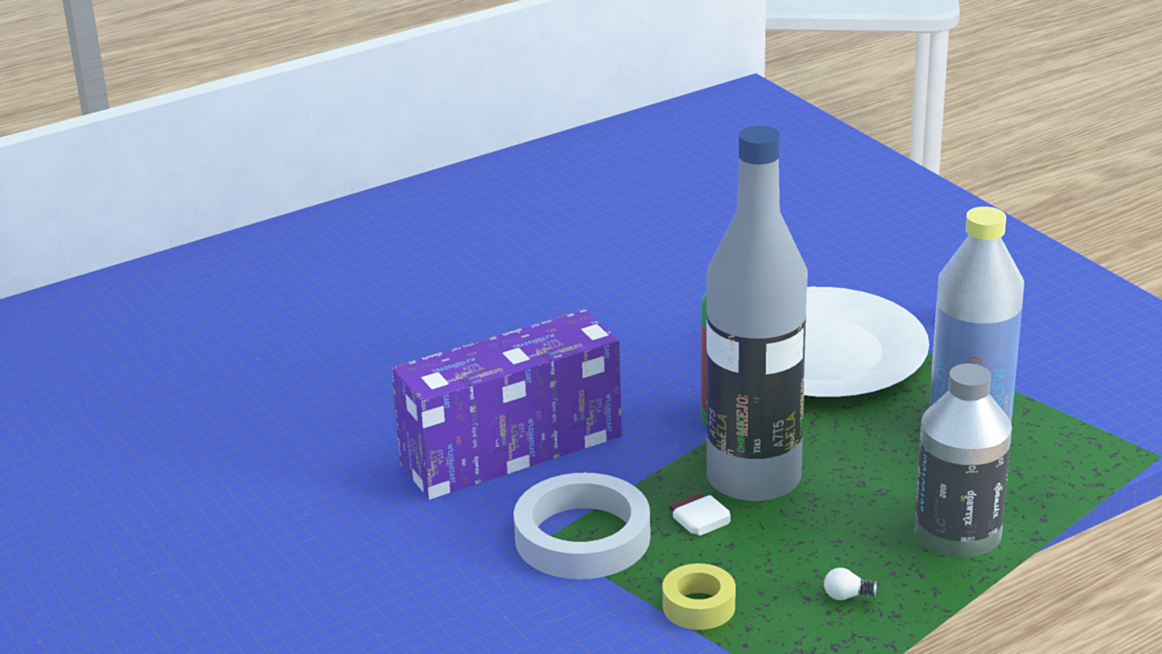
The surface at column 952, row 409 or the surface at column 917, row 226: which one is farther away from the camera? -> the surface at column 917, row 226
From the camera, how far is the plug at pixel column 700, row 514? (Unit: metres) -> 1.59 m
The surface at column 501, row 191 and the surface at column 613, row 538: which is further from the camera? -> the surface at column 501, row 191
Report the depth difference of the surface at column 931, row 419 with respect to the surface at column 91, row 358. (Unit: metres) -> -0.32 m
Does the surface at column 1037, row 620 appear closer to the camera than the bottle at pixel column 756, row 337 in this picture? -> no
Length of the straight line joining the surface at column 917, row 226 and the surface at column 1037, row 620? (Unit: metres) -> 0.83 m
